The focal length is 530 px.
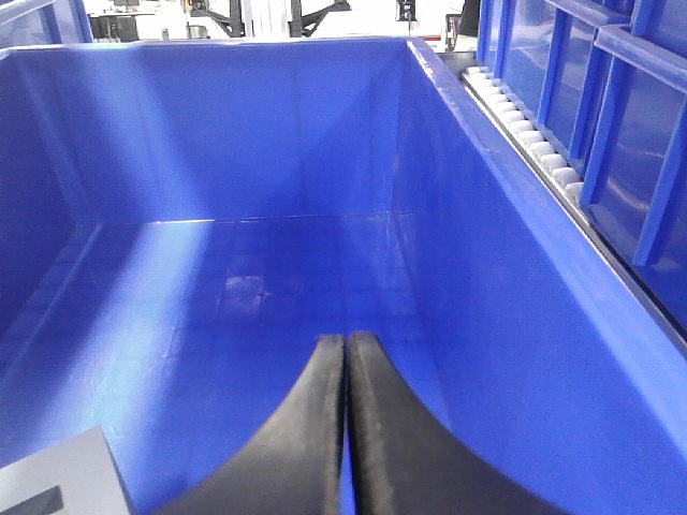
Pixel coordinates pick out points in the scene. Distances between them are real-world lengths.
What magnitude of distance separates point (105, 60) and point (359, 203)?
25.5cm

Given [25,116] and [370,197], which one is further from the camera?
[370,197]

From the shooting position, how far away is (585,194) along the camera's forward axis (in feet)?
1.698

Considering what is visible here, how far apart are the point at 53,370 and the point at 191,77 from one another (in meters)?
0.254

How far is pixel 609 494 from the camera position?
0.150 metres

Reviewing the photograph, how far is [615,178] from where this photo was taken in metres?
0.474

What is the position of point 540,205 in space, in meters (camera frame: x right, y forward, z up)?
(0.079, 0.213, 0.014)

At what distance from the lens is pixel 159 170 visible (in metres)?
0.500

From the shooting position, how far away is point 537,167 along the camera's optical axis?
603 millimetres

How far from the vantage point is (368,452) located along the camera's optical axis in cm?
7.4

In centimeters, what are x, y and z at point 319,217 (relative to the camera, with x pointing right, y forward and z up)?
(-2.3, 53.3, 2.4)

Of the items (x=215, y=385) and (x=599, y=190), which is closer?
(x=215, y=385)

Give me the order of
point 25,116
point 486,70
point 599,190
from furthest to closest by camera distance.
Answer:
point 486,70
point 599,190
point 25,116

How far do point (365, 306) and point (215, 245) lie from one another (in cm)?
16.4

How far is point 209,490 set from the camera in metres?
0.063

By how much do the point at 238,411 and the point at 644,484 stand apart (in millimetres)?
249

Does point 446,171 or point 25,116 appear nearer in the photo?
point 446,171

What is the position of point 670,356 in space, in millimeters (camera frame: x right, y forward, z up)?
(85, 140, -30)

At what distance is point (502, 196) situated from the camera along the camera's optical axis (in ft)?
0.751

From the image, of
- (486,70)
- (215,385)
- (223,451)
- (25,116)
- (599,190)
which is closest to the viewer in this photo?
(223,451)

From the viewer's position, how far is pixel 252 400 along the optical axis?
0.340 meters

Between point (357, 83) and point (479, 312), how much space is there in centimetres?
27.0

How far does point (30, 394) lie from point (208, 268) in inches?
6.40
